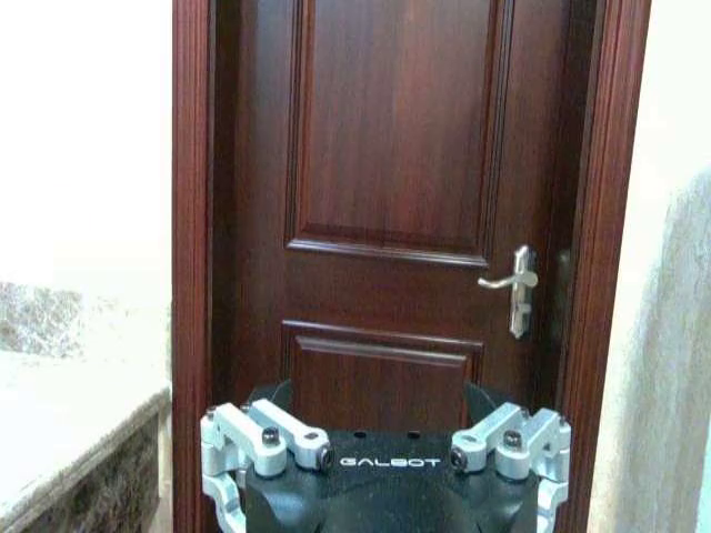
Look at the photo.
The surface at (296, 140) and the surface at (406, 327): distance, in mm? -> 361 mm.
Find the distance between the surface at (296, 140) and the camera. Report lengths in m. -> 0.733 m.
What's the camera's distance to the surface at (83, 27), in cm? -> 65.6 cm.
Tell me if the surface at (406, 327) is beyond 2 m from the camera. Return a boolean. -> False
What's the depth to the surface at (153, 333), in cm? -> 67.5 cm.
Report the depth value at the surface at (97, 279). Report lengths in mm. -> 684 mm.
